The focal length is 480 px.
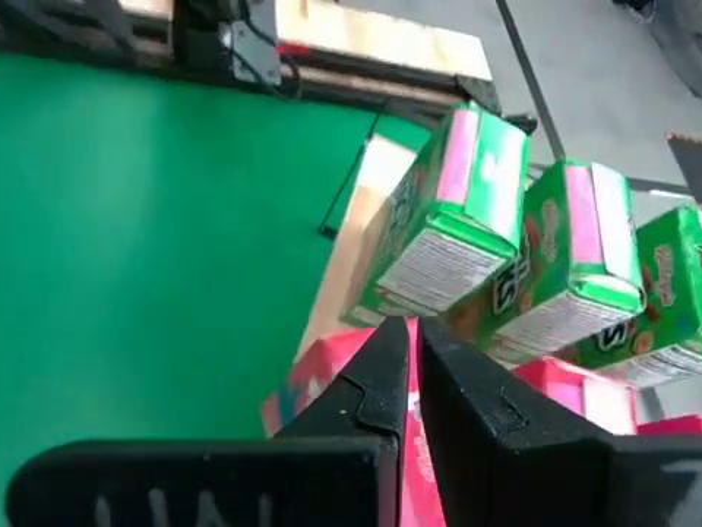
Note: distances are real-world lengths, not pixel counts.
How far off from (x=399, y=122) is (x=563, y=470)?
0.57 meters

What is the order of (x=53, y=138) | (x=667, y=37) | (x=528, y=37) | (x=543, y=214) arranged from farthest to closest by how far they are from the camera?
(x=667, y=37), (x=528, y=37), (x=53, y=138), (x=543, y=214)

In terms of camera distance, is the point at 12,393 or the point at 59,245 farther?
the point at 59,245

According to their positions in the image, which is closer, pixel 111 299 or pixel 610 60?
pixel 111 299

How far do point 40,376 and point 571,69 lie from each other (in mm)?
2658

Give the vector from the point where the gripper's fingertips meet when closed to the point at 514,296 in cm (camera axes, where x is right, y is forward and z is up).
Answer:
(6.4, 12.0, 0.2)

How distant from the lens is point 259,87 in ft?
1.72

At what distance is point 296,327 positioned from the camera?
426 millimetres

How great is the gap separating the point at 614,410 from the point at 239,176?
1.308 ft

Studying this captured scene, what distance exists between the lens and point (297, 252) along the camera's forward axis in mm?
459

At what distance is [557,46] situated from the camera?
7.982 feet

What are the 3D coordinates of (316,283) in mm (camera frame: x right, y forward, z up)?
(-32, 451, -18)

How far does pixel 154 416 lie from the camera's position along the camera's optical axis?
36.2 cm

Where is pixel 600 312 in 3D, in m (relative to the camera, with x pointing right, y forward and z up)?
(0.107, 0.197, -0.021)

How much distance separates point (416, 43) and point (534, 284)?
549 millimetres

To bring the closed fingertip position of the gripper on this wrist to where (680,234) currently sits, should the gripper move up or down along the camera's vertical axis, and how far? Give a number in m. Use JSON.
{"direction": "up", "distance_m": 0.032}

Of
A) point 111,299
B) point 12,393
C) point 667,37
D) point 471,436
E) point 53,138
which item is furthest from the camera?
point 667,37

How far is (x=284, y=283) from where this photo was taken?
44.1 centimetres

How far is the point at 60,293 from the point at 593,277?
0.38 m

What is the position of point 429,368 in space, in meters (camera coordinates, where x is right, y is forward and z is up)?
(0.015, 0.088, -0.019)

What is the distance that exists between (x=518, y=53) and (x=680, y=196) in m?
1.04

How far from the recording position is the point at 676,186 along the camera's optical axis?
218.1 cm

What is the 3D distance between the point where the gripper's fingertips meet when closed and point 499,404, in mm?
44

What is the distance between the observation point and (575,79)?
7.649 feet

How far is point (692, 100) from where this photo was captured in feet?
8.59

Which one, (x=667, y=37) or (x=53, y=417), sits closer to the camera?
(x=53, y=417)

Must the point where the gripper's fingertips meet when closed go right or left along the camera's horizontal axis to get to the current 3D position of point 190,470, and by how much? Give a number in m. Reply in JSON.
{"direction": "left", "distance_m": 0.027}
